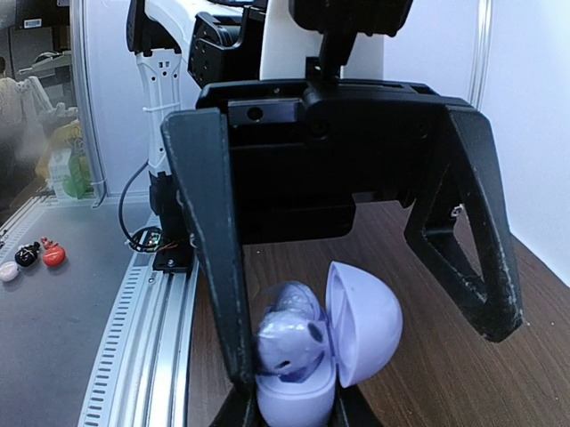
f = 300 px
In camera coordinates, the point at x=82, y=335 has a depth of 0.33 m.
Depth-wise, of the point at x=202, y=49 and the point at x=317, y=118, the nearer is the point at x=317, y=118.
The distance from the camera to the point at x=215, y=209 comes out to 0.07 m.
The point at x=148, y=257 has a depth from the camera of 0.50 m.
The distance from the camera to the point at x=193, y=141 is 0.08 m.
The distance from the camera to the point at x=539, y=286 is 0.43 m.
